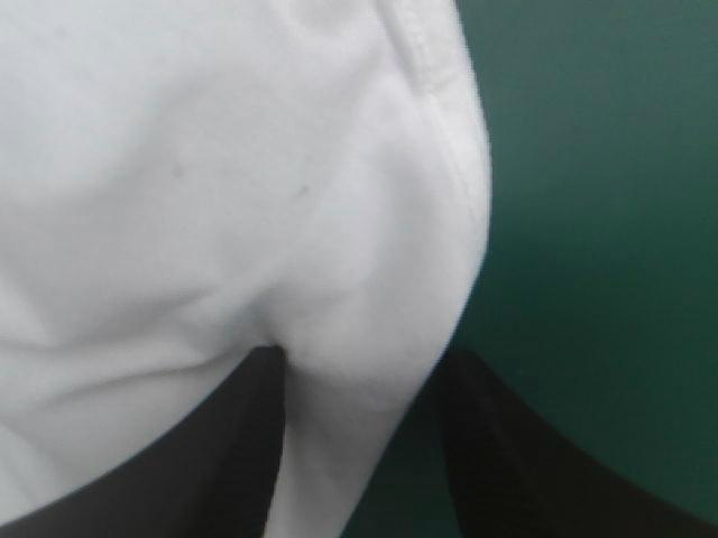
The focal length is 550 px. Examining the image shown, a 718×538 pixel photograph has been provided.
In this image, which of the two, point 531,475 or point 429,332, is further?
point 429,332

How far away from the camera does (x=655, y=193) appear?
0.113 m

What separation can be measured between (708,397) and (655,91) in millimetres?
71

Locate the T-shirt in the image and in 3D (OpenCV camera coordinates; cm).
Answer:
[224,168], at (-2.6, -1.5, 11.1)

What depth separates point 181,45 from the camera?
10.4 centimetres

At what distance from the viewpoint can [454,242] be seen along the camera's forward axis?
4.32 inches

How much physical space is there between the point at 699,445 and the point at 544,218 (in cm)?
6.9

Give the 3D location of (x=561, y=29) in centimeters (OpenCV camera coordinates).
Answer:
(3.8, -4.0, 10.4)

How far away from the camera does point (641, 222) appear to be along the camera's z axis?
11.5 centimetres

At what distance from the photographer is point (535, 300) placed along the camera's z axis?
0.395ft

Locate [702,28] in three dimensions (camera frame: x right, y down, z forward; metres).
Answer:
(0.064, -0.040, 0.104)

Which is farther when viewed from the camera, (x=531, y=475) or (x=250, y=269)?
(x=250, y=269)

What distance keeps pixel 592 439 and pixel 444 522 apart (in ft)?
0.138

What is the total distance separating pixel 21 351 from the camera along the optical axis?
0.404 ft

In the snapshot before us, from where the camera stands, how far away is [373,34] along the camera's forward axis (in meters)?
0.102

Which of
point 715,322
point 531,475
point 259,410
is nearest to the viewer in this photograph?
point 531,475

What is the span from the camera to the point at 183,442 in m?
0.081
